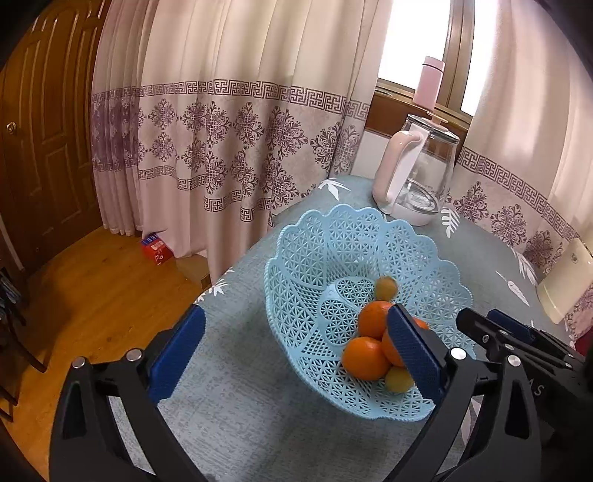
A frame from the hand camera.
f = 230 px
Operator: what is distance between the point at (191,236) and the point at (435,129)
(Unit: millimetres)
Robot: 1026 millimetres
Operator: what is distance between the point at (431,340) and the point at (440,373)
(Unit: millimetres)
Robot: 18 millimetres
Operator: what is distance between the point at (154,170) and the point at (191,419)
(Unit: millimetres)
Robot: 1090 millimetres
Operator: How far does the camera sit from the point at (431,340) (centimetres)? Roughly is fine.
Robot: 7 centimetres
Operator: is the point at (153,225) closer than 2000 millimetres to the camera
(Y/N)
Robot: Y
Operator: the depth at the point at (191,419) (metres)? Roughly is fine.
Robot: 0.11 metres
